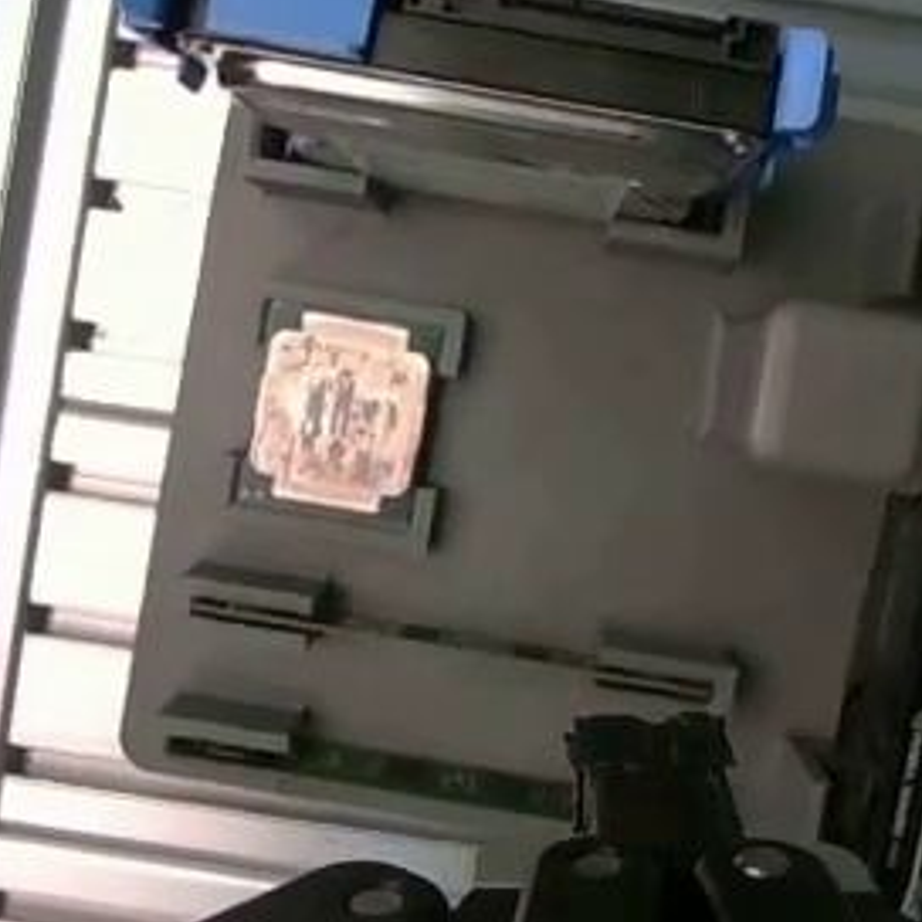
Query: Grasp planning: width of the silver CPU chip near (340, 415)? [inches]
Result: 1.7 inches.
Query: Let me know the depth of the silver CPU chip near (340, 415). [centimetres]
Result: 34.9 centimetres.
